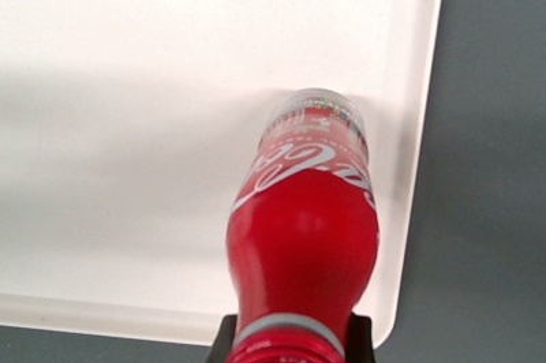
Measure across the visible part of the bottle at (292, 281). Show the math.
Physical size ~ 3.9 cm
Edge pixels: (232, 278), (366, 285)
Apparent size = sqrt((366 - 232)**2 + (285 - 278)**2) = 134 px
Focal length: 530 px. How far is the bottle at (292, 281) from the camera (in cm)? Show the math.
Distance from the camera = focal length * physical size / apparent size = 530 * 3.9 / 134 = 15.4 cm
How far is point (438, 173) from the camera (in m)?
0.322
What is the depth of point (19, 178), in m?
0.329
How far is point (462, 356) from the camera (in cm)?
36.6
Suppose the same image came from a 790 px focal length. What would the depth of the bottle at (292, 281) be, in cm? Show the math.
Distance from the camera = focal length * physical size / apparent size = 790 * 3.9 / 134 = 23.0 cm
